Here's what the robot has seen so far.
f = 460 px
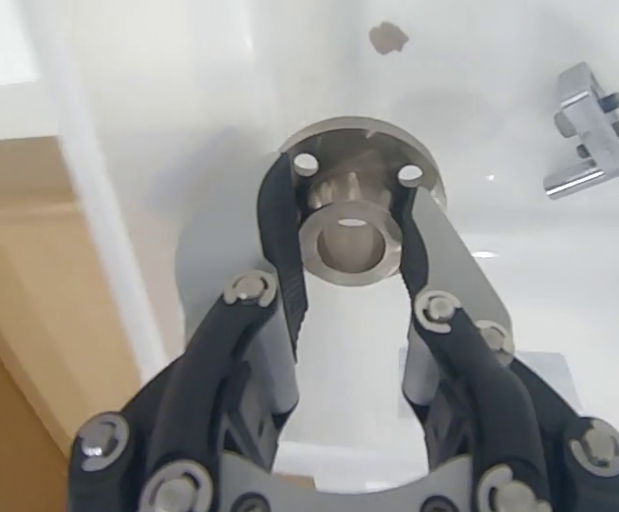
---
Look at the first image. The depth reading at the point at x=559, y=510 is 7.1 cm.
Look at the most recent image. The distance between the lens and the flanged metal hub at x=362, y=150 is 12.9 cm.
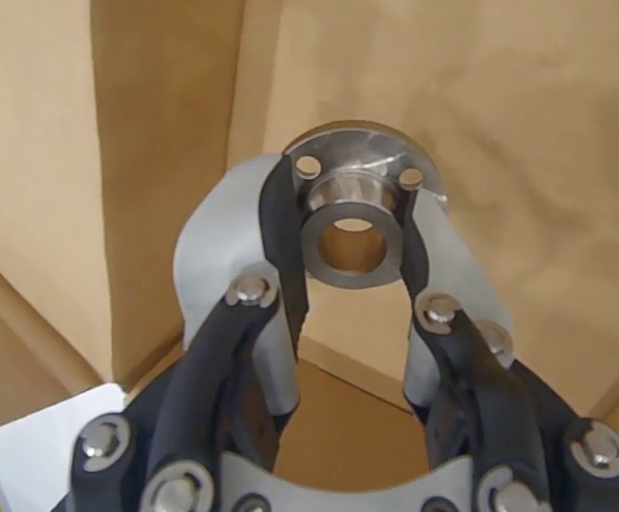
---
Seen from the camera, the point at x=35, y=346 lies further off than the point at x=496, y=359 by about 12.6 cm.
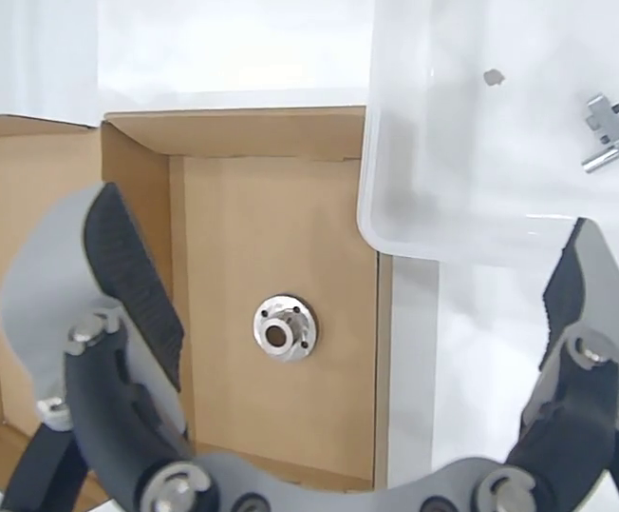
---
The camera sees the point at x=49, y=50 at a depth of 107.7 cm.
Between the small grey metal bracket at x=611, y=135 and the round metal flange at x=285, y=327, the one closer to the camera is the small grey metal bracket.
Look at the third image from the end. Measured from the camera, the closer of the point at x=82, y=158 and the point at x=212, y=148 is the point at x=82, y=158.
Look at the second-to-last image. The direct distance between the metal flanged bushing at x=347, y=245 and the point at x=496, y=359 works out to 6.1 cm.
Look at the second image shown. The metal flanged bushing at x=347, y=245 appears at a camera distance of 13.7 cm.
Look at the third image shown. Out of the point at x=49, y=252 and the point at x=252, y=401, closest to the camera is the point at x=49, y=252.
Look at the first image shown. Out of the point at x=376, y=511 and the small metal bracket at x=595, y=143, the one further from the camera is the small metal bracket at x=595, y=143.
